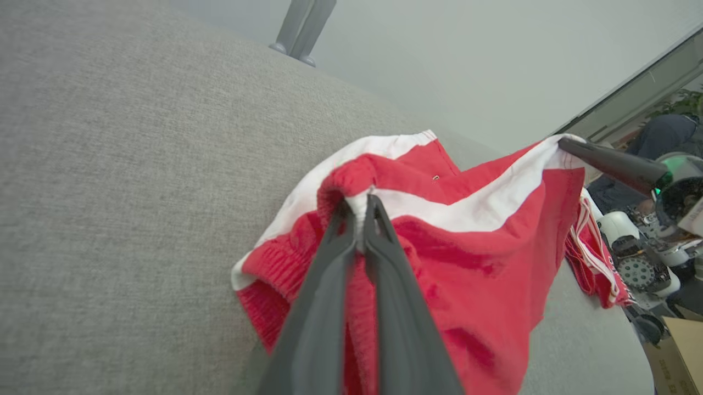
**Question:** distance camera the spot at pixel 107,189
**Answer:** 0.122 m

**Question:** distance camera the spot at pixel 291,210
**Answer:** 0.157 m

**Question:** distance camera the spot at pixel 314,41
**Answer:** 0.583 m

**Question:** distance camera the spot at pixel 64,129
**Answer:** 0.126 m

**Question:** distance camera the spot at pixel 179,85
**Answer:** 0.181 m

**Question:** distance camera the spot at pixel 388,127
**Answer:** 0.316 m

